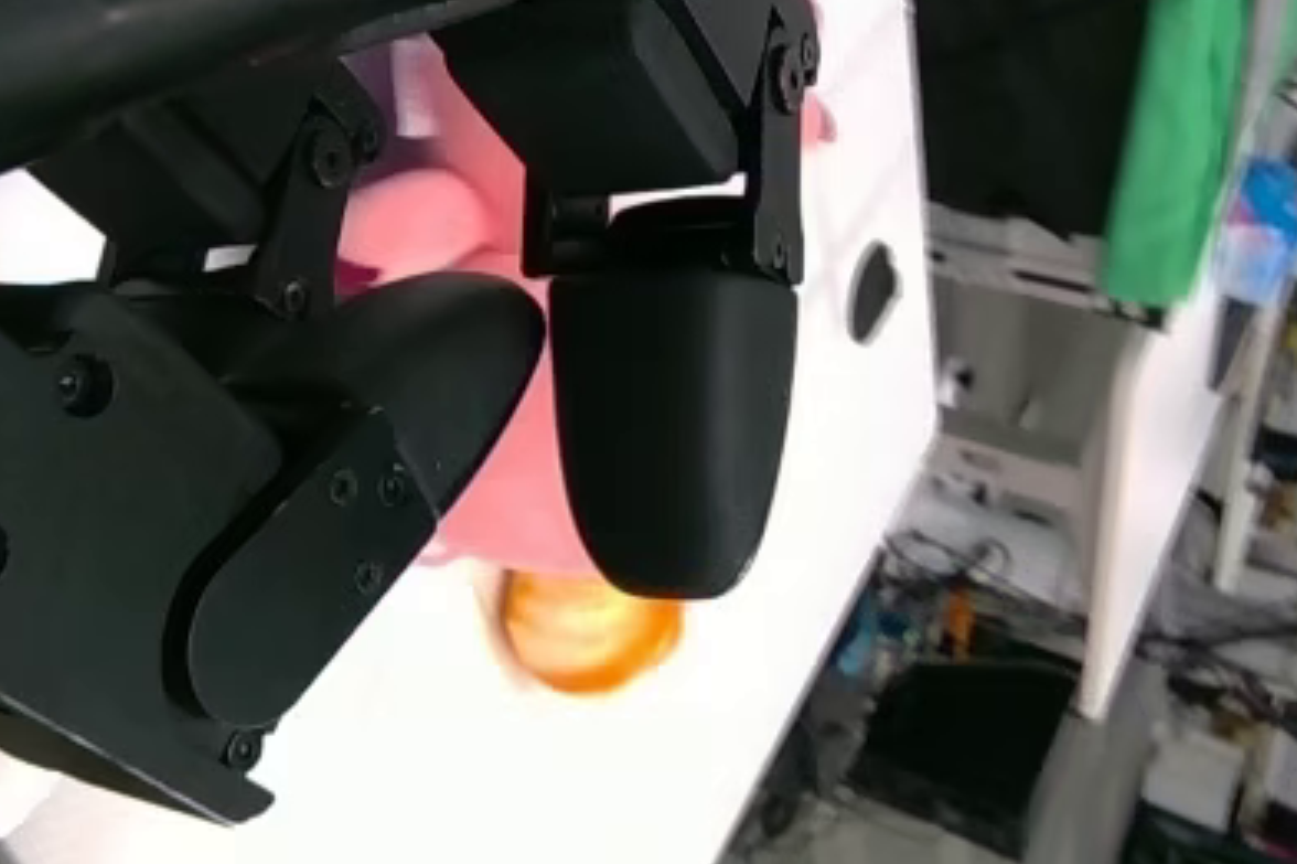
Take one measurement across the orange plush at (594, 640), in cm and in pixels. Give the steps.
Actual span ≈ 6.9 cm
Edges: (490, 609), (664, 661)
Span in the image = √((664 − 490)² + (661 − 609)²) = 182 px
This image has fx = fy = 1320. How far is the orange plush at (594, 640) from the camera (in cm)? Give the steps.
Distance = focal length × actual span / span in the image = 1320 × 6.9 / 182 = 50.0 cm
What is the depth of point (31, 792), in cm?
32.2
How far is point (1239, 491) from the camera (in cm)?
281.0
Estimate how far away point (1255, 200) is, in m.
1.369
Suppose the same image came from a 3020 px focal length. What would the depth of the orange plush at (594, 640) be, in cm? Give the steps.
Distance = focal length × actual span / span in the image = 3020 × 6.9 / 182 = 114.5 cm
